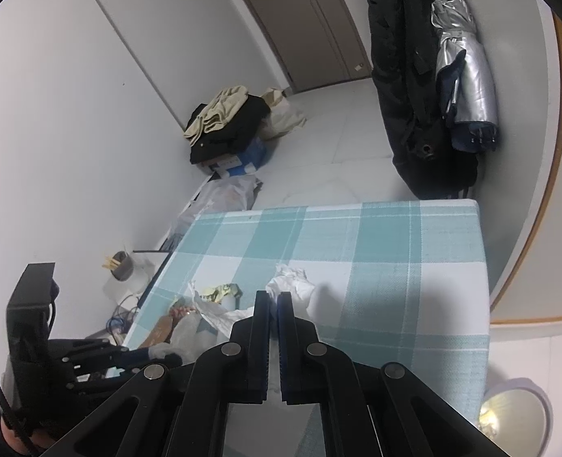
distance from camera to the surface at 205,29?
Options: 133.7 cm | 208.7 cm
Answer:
133.7 cm
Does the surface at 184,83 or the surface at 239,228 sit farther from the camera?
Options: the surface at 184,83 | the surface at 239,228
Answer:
the surface at 184,83
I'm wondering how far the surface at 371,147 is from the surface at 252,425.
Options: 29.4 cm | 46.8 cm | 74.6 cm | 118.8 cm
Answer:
118.8 cm
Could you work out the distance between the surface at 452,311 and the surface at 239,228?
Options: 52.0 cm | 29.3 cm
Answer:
29.3 cm
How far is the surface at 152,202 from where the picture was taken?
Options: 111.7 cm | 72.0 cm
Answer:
111.7 cm
